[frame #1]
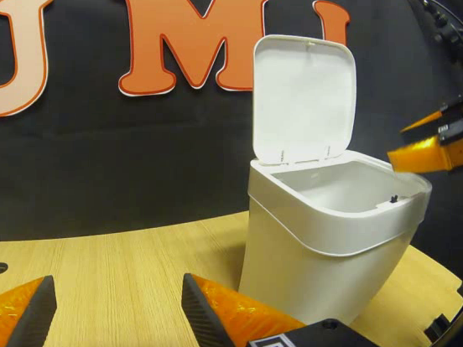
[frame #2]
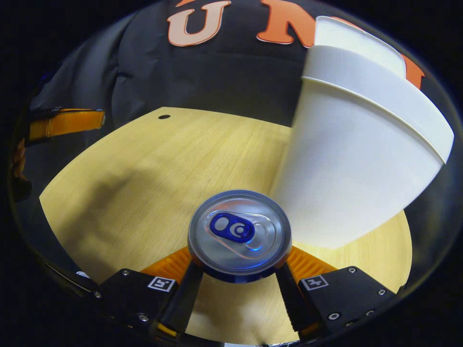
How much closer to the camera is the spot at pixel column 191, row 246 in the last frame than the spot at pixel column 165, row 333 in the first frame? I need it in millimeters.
290 millimeters
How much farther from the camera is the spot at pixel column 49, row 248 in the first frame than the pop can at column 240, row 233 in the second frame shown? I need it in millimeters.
439 millimeters
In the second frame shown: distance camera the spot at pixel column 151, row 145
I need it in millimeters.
377 millimeters
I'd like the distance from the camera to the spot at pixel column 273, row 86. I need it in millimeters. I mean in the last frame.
460 millimeters
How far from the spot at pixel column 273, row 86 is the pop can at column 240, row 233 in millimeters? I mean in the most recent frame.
564 millimeters
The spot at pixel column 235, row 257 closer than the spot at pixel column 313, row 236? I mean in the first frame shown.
No
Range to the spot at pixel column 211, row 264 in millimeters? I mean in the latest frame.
79 millimeters
